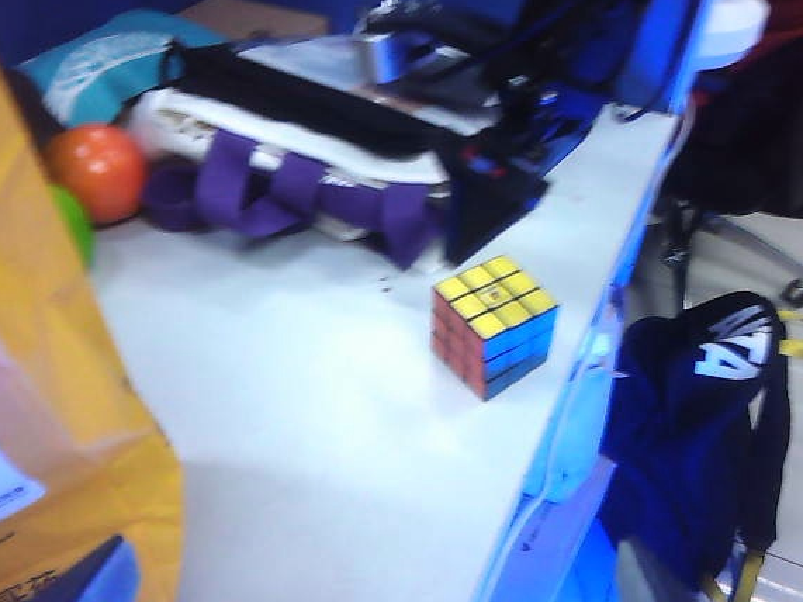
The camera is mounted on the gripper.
Which way is the cube from the gripper, left or right? Format: JSON
Answer:
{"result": "right"}
After going 46 centimeters forward, am I still short of the cube? Format: JSON
Answer:
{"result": false}
